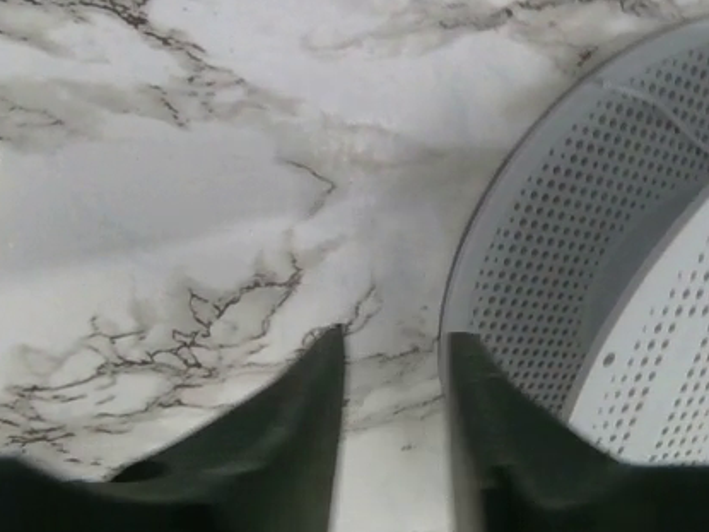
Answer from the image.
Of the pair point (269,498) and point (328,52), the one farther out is point (328,52).
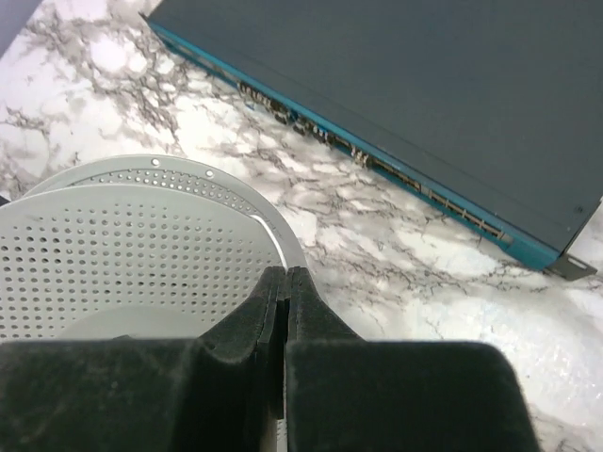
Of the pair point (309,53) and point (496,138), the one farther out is point (309,53).
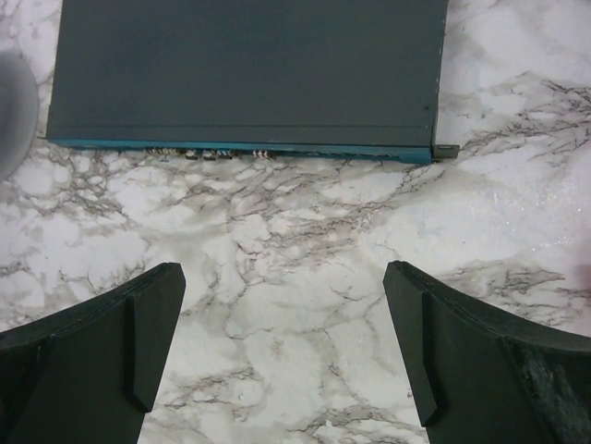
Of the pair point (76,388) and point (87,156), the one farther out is point (87,156).
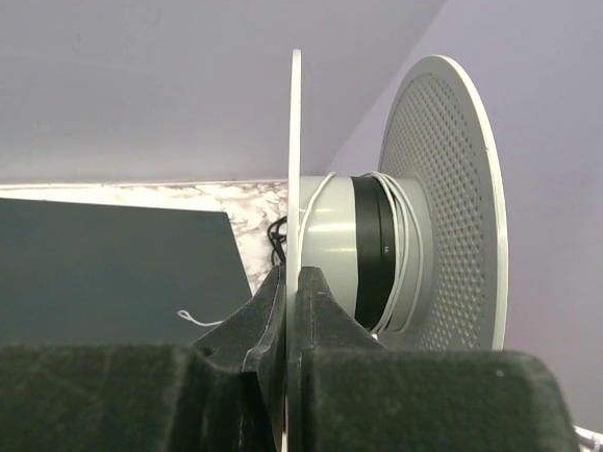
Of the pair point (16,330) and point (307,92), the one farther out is point (307,92).
